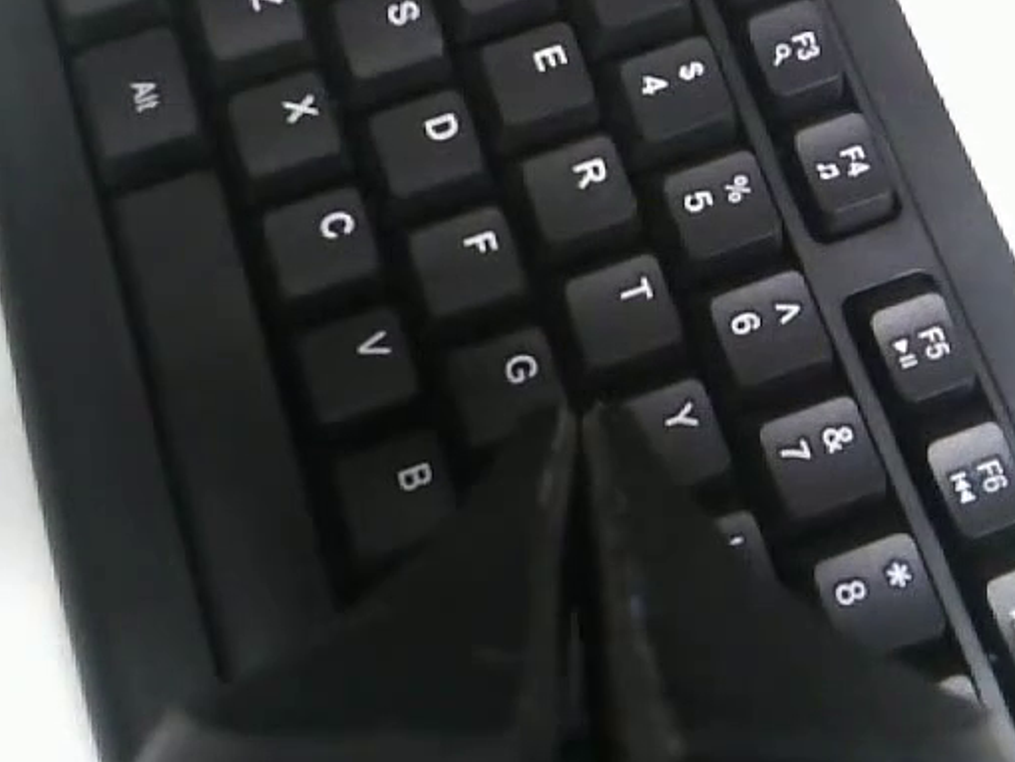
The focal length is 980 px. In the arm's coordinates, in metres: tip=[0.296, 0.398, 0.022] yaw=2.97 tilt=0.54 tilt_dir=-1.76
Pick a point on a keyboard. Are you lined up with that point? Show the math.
Keyboard: at (401, 136)
Spot straight below the gripper: (573, 517)
Error right in the image ≈ -0.027 m
Error up in the image ≈ 0.054 m
Image right, in the arm's axes = (cos(yaw), sin(yaw)) = (cos(2.97), sin(2.97)) = (-0.985, 0.171)
Image up, in the arm's axes = (-sin(yaw), cos(yaw)) = (-0.171, -0.985)
Move = error right · image right + error up · image up = -0.027 · (-0.985, 0.171) + 0.054 · (-0.171, -0.985) = (0.017, -0.058) m
Target = tip + move = (0.296, 0.398) + (0.017, -0.058) = (0.313, 0.340) m
Distance to move = √(0.017² + (-0.058)²) = 0.060 m
Lined up (within 0.02 m)? 0.060 ≥ 0.02, so no
